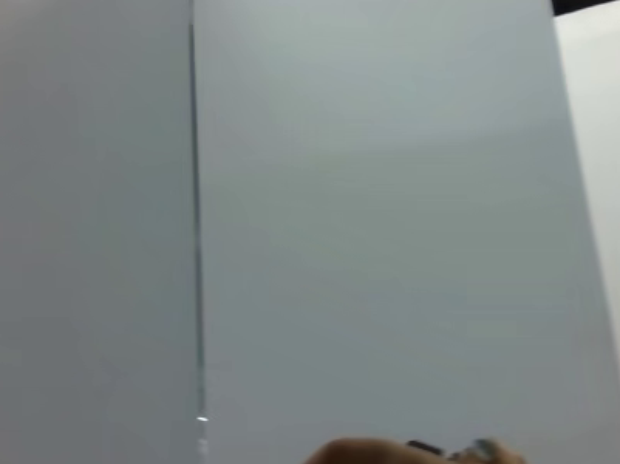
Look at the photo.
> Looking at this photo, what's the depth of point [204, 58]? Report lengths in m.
1.115 m
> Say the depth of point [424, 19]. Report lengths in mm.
1025 mm
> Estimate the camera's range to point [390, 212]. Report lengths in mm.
985 mm
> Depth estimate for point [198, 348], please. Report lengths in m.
1.019 m
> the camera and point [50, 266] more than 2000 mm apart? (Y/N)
N
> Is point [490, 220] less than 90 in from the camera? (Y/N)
Y
